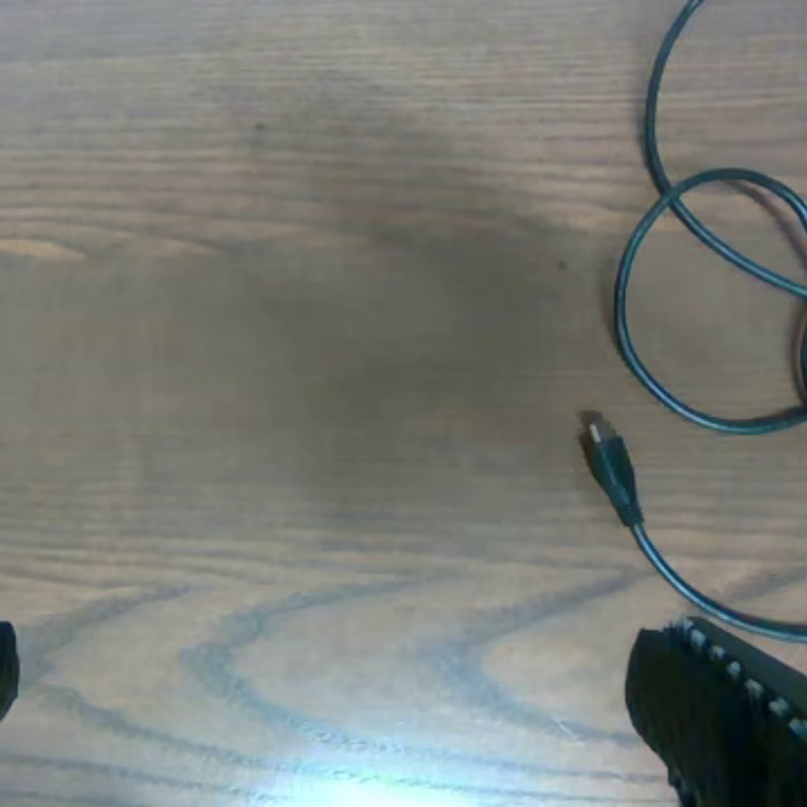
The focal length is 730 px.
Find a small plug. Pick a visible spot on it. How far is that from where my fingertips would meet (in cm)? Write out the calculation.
Where the fingertips would meet: pixel (320, 662), depth: about 9.5 cm
Small plug: pixel (608, 460), depth: about 34.9 cm
Ahead = object depth - fingertip depth = 34.9 - 9.5 = 25.4 cm
Right of the fingertips: about 13.6 cm
Down from the fingertips: about -0.7 cm
Distance = sqrt(ahead^2 + right^2 + down^2) = sqrt(25.4^2 + 13.6^2 + (-0.7)^2) = 28.8 cm
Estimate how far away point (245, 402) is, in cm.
37.7
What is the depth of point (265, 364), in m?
0.383
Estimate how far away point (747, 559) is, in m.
0.339
